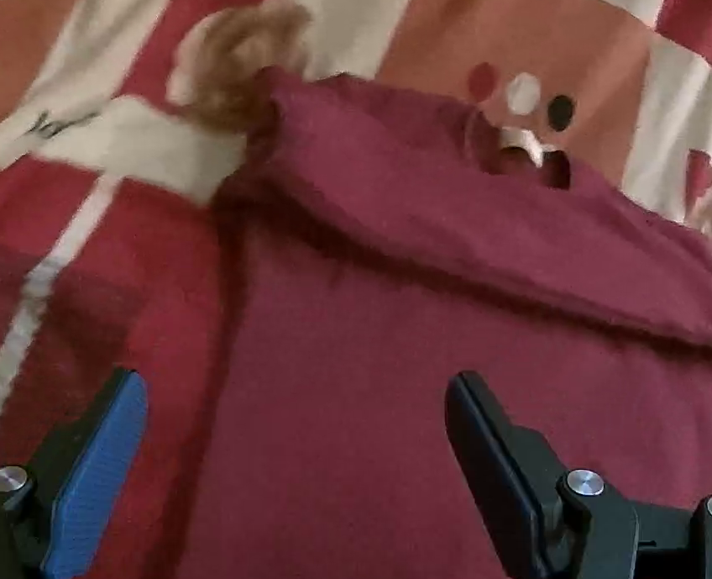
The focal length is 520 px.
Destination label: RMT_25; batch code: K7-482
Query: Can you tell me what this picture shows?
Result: A maroon garment, partly folded over at the top, lies on a patterned red, orange and cream bedspread, with the black and blue jaws of a gripper reaching in from below.
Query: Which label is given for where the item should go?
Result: The destination label is RMT_25.
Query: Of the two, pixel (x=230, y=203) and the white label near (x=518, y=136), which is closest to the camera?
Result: Pixel (x=230, y=203)
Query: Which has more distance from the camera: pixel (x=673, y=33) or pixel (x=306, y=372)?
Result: Pixel (x=673, y=33)
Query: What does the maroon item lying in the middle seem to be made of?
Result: Soft woven or knit fabric
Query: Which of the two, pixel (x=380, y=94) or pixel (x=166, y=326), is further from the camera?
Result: Pixel (x=380, y=94)
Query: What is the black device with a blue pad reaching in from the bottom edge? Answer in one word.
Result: Gripper
